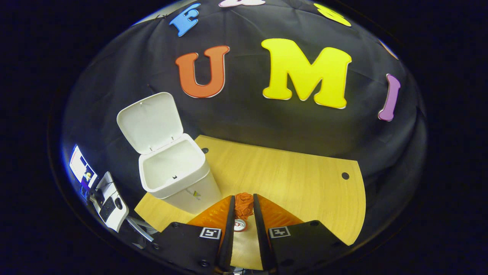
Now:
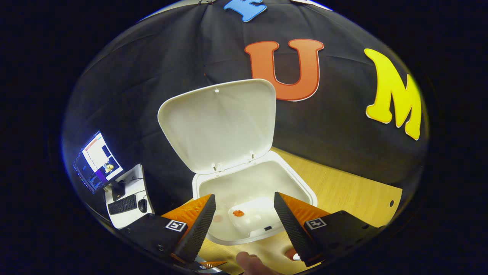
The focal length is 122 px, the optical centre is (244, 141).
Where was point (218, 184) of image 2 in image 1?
[157, 161]
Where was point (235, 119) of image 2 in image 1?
[155, 116]
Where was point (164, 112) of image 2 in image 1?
[122, 117]
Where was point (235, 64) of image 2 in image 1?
[169, 74]
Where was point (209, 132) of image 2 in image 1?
[143, 126]
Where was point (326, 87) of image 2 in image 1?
[230, 82]
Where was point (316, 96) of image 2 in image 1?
[224, 90]
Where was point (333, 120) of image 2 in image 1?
[240, 106]
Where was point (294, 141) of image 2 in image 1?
[218, 128]
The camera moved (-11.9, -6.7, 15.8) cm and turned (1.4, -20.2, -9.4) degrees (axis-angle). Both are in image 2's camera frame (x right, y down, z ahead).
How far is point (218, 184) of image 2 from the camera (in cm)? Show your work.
Match in image 1: (157, 161)
Lens distortion: too large to triangulate
Depth by eye: about 27.8 cm
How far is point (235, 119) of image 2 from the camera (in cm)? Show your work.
Match in image 1: (155, 116)
Lens distortion: too large to triangulate
Depth by eye: about 20.3 cm
